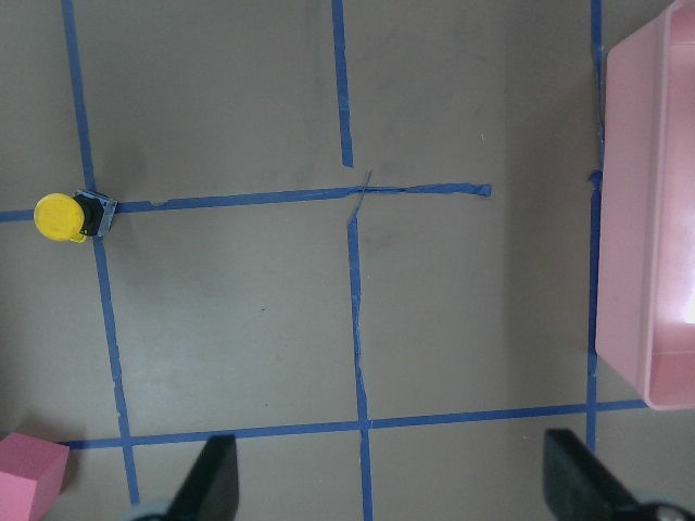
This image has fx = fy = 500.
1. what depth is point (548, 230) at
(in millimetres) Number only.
488
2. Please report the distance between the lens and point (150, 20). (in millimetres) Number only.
449
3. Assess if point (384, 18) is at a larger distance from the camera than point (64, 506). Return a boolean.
False
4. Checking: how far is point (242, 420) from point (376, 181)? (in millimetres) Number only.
274
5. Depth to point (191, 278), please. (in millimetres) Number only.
487
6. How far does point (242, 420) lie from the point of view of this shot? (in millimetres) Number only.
512
